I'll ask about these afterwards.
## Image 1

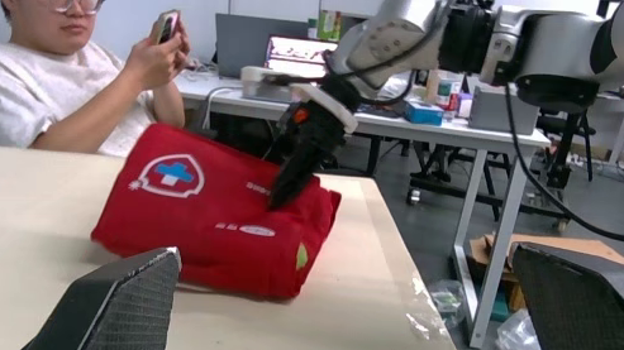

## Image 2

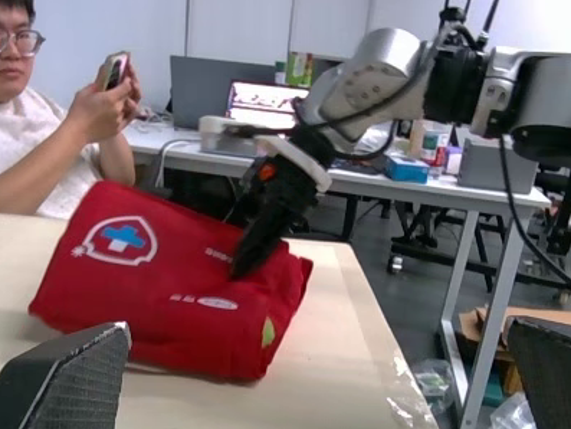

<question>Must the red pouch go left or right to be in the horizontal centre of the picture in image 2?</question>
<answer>right</answer>
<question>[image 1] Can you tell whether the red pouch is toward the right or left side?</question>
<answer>left</answer>
